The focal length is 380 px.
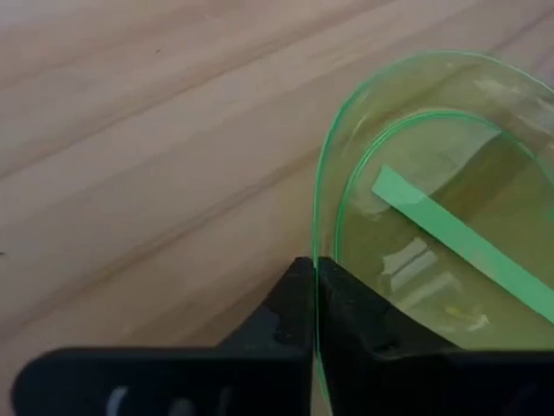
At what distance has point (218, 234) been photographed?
0.10 metres

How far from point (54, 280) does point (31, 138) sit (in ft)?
0.12

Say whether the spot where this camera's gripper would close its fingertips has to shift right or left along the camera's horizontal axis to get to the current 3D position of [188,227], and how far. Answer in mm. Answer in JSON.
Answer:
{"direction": "left", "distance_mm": 36}

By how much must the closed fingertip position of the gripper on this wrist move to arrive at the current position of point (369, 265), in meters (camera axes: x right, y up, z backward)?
(0.018, 0.002, -0.011)

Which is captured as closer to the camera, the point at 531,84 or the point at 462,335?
the point at 462,335

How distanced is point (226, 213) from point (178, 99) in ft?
0.12

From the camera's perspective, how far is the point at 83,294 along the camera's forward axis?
9.1cm

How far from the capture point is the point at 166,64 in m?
0.11

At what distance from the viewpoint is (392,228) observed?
0.413ft

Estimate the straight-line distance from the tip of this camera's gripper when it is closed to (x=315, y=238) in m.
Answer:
0.01

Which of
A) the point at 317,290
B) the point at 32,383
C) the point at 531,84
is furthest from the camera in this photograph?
the point at 531,84

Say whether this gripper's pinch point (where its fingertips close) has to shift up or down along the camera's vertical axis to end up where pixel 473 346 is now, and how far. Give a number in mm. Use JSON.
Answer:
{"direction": "down", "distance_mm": 28}

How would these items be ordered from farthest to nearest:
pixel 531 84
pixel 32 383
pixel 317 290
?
pixel 531 84 > pixel 317 290 > pixel 32 383

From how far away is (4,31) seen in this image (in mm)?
94

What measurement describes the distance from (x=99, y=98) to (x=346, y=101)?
0.08m

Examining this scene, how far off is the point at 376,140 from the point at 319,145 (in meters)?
0.02

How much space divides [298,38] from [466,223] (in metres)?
0.09

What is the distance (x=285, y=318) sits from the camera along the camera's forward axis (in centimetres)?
6.8

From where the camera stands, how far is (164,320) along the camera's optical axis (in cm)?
9.6

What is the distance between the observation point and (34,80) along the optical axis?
0.10 m

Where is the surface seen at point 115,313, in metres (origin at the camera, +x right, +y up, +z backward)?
(-0.040, -0.026, -0.093)

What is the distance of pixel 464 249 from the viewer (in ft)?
0.44

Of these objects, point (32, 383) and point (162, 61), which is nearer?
point (32, 383)

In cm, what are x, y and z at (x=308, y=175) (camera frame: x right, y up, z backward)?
(1.0, 1.0, -11.9)

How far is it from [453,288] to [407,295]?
0.02 meters

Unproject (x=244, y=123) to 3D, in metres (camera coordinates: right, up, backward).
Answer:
(-0.010, 0.026, -0.114)
